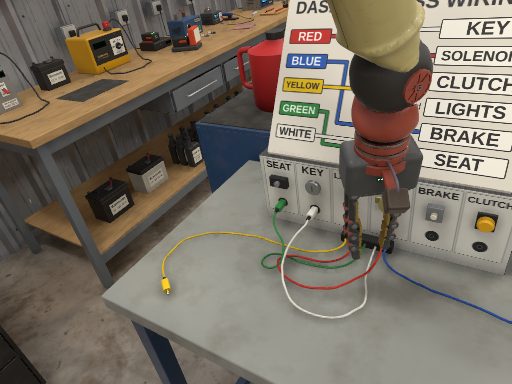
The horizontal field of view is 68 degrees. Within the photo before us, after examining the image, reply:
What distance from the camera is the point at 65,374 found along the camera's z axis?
5.234 ft

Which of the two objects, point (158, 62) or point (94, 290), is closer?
point (94, 290)

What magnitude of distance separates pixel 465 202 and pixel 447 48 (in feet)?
0.801

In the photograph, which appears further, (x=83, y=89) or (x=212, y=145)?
(x=83, y=89)

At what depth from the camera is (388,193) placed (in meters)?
0.409

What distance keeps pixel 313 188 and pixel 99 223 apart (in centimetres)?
169.1

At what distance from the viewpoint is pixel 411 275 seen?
2.182 feet

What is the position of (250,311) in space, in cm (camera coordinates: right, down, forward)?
(-0.9, 20.5, 64.8)

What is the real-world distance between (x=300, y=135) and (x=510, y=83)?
34.0cm

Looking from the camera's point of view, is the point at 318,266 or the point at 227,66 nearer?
the point at 318,266

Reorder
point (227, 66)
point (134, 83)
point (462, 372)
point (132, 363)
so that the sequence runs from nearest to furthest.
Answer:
point (462, 372) → point (132, 363) → point (134, 83) → point (227, 66)

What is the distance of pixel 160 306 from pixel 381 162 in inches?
18.48

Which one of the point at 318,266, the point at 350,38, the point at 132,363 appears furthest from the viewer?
the point at 132,363

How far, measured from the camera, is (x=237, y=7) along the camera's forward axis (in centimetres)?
359.1

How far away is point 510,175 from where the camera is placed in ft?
1.833

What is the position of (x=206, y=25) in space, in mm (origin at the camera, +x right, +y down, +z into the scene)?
(-402, -1352, 3070)

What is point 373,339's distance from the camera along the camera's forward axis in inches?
22.59

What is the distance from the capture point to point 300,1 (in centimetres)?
71.5

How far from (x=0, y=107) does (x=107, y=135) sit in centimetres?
97.8

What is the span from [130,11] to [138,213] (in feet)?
5.186

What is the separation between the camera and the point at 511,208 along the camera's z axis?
1.863 feet

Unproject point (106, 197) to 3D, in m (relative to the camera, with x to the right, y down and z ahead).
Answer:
(-0.801, 0.029, 2.025)

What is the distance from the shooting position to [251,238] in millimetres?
806
